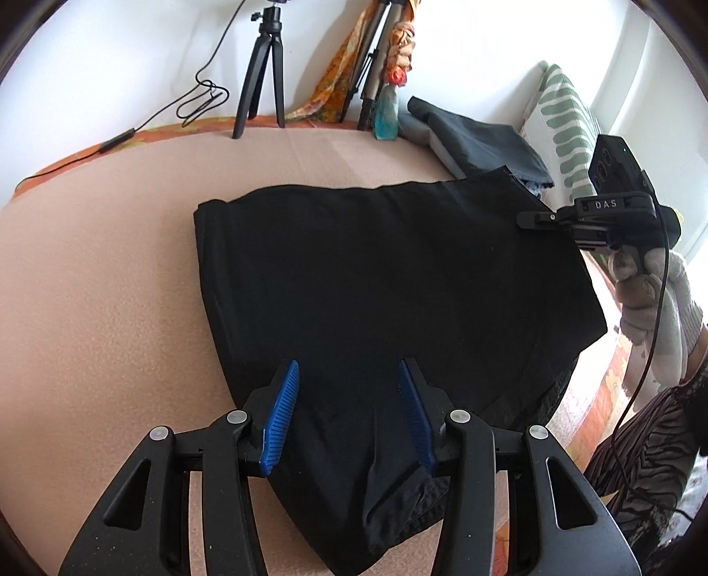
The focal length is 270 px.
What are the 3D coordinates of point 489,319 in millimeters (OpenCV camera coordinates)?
(95, 17, 167)

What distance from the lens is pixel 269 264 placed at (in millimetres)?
161

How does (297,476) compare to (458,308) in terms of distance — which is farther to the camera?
(458,308)

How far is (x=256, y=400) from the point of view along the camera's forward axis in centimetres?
8.4

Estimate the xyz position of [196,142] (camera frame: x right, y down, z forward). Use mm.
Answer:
(-196, -195, 268)

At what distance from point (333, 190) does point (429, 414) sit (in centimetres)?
19.0

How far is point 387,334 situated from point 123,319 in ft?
0.526

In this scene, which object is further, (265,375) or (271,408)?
(265,375)

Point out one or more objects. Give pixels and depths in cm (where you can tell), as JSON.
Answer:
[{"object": "bed cover", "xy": [111, 266]}, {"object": "striped pillow", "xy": [562, 115]}, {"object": "black pants", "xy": [375, 275], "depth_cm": 17.5}]

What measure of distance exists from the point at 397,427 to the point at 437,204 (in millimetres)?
173

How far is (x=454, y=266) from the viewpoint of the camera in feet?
0.609

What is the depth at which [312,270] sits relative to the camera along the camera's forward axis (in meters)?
0.167

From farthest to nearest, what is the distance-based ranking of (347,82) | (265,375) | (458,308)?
(347,82) → (458,308) → (265,375)

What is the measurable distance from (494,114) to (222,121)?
2.058 ft

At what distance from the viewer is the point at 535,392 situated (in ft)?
0.469

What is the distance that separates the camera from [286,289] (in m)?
0.155

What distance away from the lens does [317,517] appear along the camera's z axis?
0.088 metres

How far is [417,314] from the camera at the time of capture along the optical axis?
165mm
